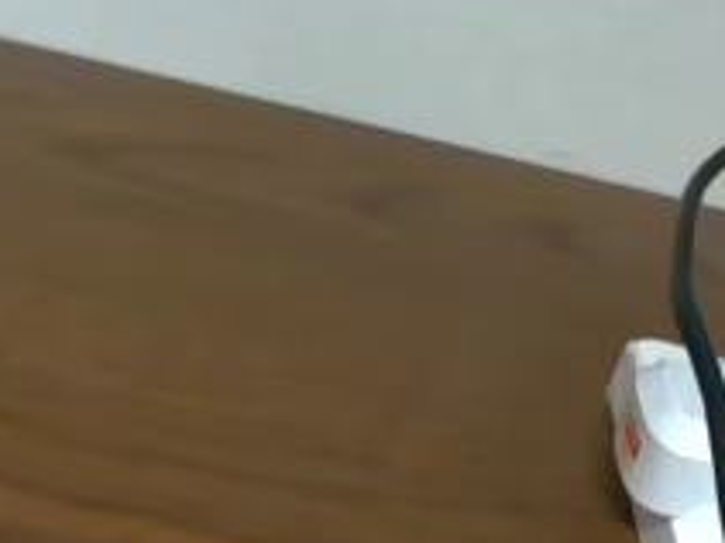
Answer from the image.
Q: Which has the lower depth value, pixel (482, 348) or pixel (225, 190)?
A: pixel (482, 348)
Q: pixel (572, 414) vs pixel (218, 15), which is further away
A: pixel (218, 15)
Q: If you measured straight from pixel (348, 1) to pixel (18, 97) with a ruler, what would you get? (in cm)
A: 17.3cm
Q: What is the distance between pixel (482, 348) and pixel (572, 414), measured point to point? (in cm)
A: 4.8cm
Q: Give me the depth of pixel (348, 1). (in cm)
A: 59.1cm
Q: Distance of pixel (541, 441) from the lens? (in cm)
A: 39.7cm
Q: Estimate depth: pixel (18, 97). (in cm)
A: 56.6cm
